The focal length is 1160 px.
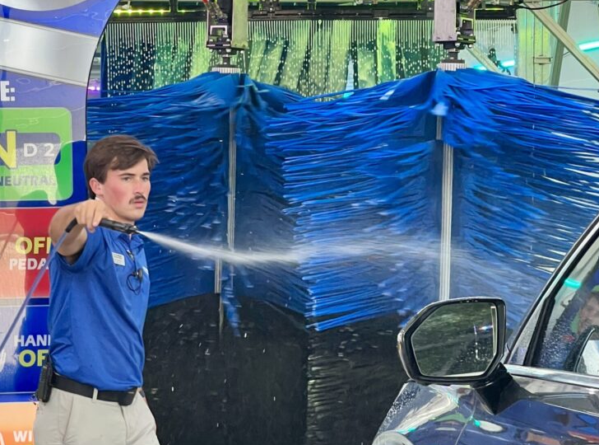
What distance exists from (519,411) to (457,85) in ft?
10.6

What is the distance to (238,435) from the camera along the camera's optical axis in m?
5.81

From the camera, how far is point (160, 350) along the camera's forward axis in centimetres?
584

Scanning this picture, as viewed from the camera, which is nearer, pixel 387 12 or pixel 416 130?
pixel 416 130

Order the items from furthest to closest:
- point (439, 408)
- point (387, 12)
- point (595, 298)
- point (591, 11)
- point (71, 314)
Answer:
point (591, 11)
point (387, 12)
point (71, 314)
point (439, 408)
point (595, 298)

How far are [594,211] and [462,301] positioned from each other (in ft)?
9.94

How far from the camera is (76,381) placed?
3.70 metres

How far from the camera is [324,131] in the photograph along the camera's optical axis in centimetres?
551

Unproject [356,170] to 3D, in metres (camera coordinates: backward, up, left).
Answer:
(-5.51, 0.24, -0.27)

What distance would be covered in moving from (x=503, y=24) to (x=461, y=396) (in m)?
5.11

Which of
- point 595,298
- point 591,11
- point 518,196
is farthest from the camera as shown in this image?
point 591,11

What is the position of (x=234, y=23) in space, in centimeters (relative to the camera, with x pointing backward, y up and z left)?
(-543, 93, 31)

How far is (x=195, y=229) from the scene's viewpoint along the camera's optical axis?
581 cm

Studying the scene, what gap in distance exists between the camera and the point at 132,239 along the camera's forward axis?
3.94 m

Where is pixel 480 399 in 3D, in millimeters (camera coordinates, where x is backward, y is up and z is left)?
(-2493, -378, -386)

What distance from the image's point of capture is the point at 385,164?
549 cm

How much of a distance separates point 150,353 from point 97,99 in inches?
51.3

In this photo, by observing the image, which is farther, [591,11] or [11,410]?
[591,11]

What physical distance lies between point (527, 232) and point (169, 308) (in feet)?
5.98

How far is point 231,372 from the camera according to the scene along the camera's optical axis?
5.81 metres

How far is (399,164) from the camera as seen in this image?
5.49 metres

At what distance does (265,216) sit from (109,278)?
2047mm

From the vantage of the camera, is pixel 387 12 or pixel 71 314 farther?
pixel 387 12
